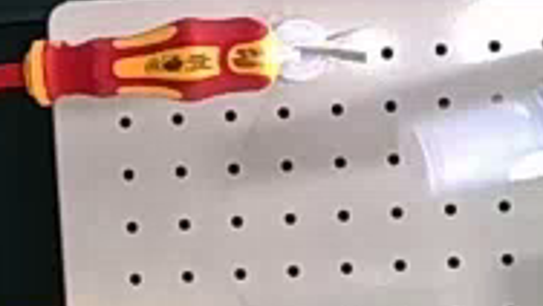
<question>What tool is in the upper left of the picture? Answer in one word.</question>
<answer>Screwdriver</answer>
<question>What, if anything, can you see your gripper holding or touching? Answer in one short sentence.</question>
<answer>I can't clearly make out my gripper here, so I can't tell whether it is holding or touching anything.</answer>
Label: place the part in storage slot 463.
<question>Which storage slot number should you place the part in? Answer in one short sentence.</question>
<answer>The part should go in storage slot 463.</answer>
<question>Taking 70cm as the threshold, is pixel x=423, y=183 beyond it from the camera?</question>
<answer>no</answer>
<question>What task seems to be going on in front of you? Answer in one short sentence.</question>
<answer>It may involve picking up or placing items on a board with holes, but the exact task isn't clear.</answer>
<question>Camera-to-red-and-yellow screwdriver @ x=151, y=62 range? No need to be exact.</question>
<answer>That's 23cm.</answer>
